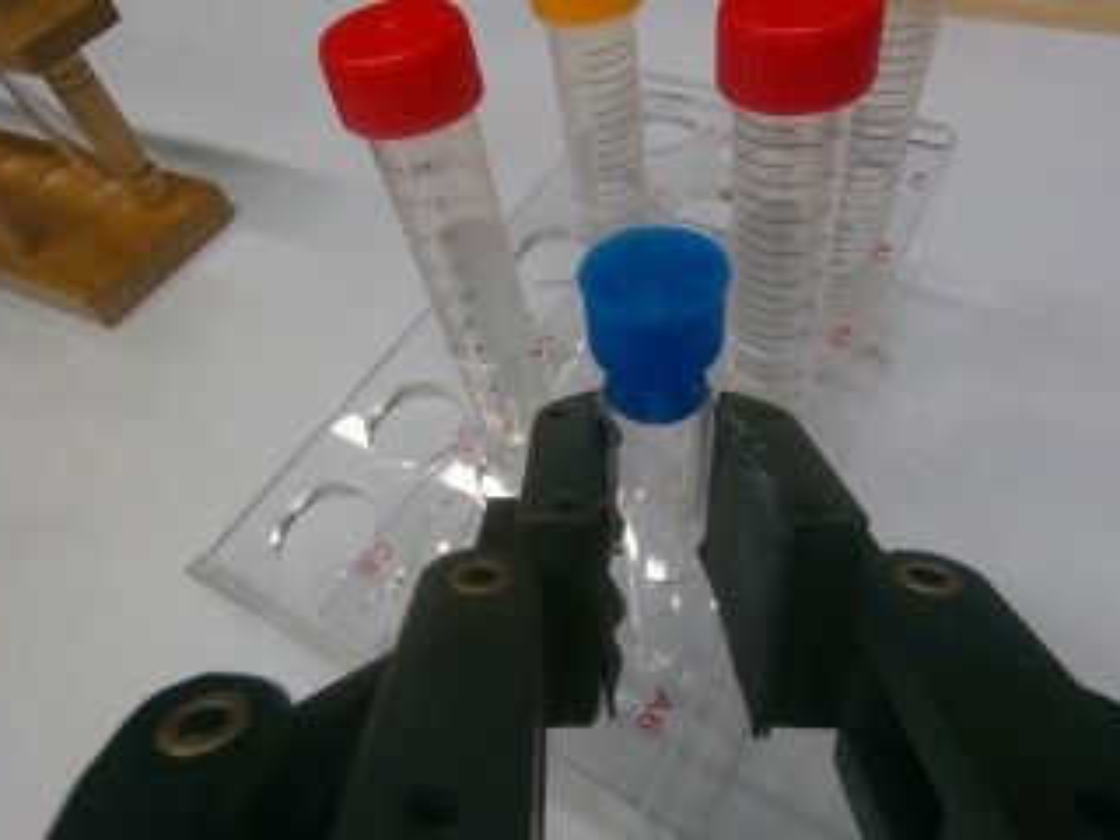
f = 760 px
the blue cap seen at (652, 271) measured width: 1 centimetre
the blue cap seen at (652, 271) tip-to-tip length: 2 centimetres
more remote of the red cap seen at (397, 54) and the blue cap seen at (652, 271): the red cap
